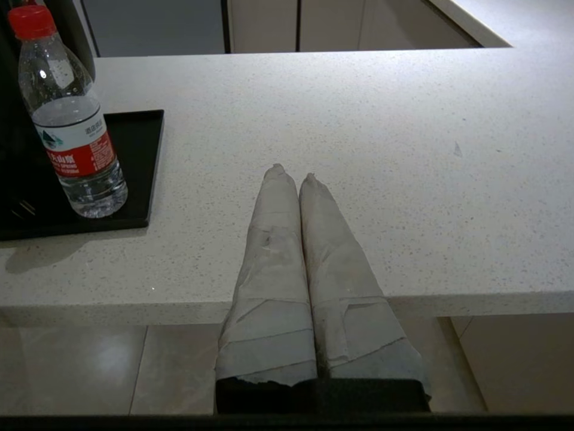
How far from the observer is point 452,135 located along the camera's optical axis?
0.552 meters

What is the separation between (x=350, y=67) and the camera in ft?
2.332

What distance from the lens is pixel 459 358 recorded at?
1108 millimetres

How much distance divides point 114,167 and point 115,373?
95.1cm

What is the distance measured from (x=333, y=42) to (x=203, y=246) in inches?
74.45

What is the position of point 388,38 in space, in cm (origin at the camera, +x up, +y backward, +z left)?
(76.7, -168.6, -43.7)

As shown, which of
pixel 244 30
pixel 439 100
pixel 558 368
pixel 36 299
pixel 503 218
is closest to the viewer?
pixel 36 299

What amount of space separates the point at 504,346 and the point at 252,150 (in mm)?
811

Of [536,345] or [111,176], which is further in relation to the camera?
[536,345]

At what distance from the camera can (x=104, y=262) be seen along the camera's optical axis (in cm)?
36.5

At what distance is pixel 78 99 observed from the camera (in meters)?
0.335

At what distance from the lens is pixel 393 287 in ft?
1.176

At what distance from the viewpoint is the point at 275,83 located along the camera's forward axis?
660 millimetres

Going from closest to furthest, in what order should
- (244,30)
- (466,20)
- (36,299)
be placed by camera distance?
(36,299), (466,20), (244,30)

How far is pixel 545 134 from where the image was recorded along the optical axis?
56.1cm

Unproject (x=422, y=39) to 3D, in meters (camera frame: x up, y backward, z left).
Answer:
(0.607, -1.347, -0.463)

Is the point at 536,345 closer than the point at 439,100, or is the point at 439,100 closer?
the point at 439,100

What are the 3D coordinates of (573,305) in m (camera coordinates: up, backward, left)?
(-0.087, -0.382, -0.275)

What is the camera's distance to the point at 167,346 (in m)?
1.181

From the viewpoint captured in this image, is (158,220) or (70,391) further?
(70,391)

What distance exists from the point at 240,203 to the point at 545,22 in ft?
3.005

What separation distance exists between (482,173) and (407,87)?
0.774 ft

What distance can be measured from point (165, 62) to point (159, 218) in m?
0.443
